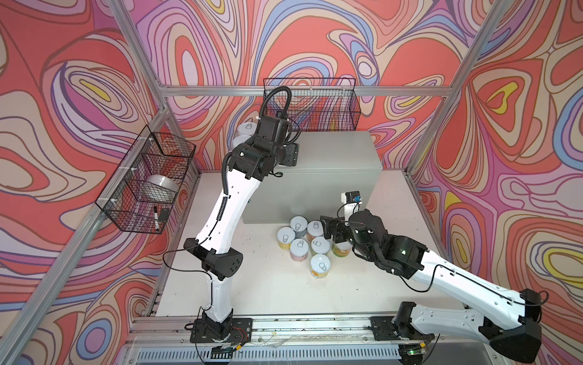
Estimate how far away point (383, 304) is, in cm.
80.6
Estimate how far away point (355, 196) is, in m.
0.590
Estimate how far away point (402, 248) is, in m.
0.492
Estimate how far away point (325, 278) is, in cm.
86.8
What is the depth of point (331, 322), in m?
0.781
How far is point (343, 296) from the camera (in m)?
0.824
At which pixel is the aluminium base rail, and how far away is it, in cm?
(339, 339), 73.5 cm
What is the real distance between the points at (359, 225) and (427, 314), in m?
0.359
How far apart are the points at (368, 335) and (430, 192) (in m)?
0.733
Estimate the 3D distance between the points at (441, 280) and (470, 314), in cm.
17.1
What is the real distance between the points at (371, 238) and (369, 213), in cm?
5.7
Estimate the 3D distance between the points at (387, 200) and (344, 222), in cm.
62.2
